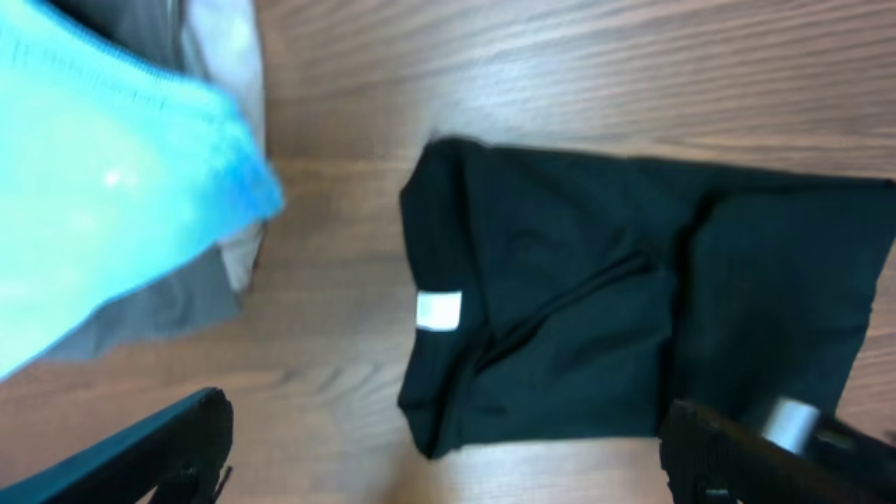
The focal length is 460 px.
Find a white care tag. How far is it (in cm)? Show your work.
Location: (437, 303)
Edges: (417, 311), (459, 311)
Size in pixels = 459 − 417 = 42 px
Actual size ≈ 3.2 cm
Distance = focal length × actual size ÷ size in pixels = 460 × 3.2 ÷ 42 = 35.0 cm
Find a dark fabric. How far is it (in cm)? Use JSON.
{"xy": [664, 279], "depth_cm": 33.6}
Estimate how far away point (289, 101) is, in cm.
30.4
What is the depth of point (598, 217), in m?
0.32
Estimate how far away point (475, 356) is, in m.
0.34
